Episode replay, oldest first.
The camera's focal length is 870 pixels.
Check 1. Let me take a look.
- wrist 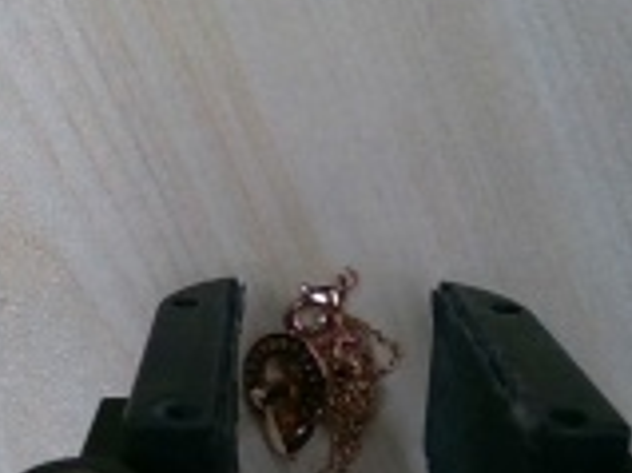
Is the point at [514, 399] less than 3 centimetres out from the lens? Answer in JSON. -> {"result": false}
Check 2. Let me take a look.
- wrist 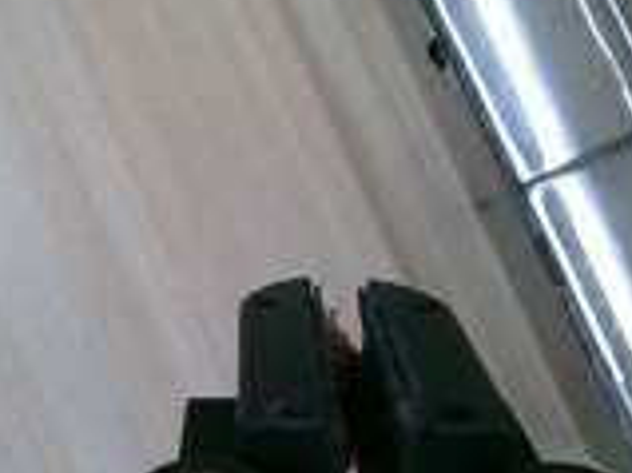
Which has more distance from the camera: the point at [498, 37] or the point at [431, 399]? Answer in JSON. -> {"result": "point at [498, 37]"}
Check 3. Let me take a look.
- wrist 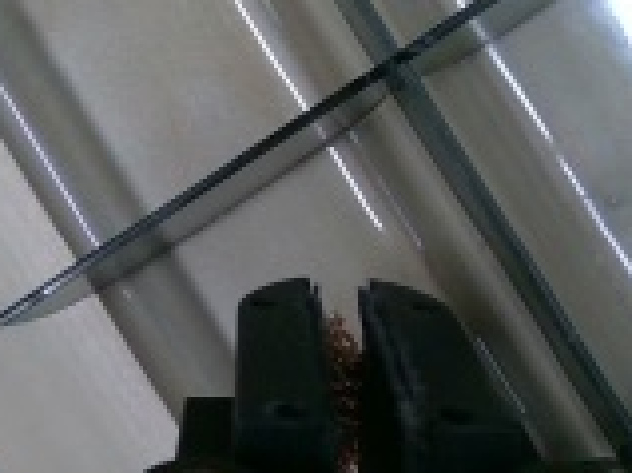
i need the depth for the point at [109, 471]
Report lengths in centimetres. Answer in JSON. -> {"result_cm": 13.3}
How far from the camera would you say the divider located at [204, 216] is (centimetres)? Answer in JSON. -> {"result_cm": 13.0}
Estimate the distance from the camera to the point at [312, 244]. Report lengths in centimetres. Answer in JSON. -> {"result_cm": 12.9}
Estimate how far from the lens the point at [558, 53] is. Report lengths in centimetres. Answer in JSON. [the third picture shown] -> {"result_cm": 12.5}
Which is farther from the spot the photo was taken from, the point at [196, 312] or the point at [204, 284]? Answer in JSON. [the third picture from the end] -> {"result": "point at [204, 284]"}
